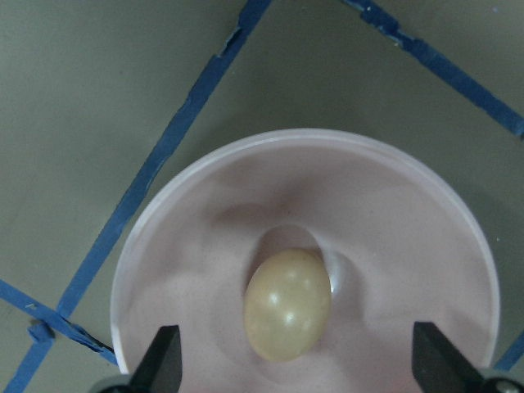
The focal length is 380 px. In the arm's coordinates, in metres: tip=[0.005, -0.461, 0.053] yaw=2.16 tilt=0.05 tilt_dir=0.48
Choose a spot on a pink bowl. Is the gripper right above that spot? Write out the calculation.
Pink bowl: at (403, 247)
Where the gripper would land: (290, 313)
Offset right in the picture ~ 0.054 m
Offset up in the picture ~ 0.030 m
Picture right, in the arm's axes = (cos(yaw), sin(yaw)) = (cos(2.16), sin(2.16)) = (-0.556, 0.831)
Picture up, in the arm's axes = (-sin(yaw), cos(yaw)) = (-0.831, -0.556)
Move = offset right * picture right + offset up * picture up = 0.054 * (-0.556, 0.831) + 0.030 * (-0.831, -0.556) = (-0.055, 0.028) m
Target = tip + move = (0.005, -0.461) + (-0.055, 0.028) = (-0.050, -0.433) m
Length of the move = sqrt((-0.055)**2 + 0.028**2) = 0.062 m
Lined up (within 0.02 m)? 0.062 >= 0.02, so no
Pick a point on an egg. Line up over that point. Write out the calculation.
Egg: at (288, 292)
Where the gripper would land: (290, 313)
Offset right in the picture ~ -0.001 m
Offset up in the picture ~ 0.009 m
Picture right, in the arm's axes = (cos(yaw), sin(yaw)) = (cos(2.16), sin(2.16)) = (-0.556, 0.831)
Picture up, in the arm's axes = (-sin(yaw), cos(yaw)) = (-0.831, -0.556)
Move = offset right * picture right + offset up * picture up = -0.001 * (-0.556, 0.831) + 0.009 * (-0.831, -0.556) = (-0.007, -0.006) m
Target = tip + move = (0.005, -0.461) + (-0.007, -0.006) = (-0.002, -0.467) m
Length of the move = sqrt((-0.007)**2 + (-0.006)**2) = 0.009 m
Lined up before the move (within 0.02 m)? 0.009 < 0.02, so yes
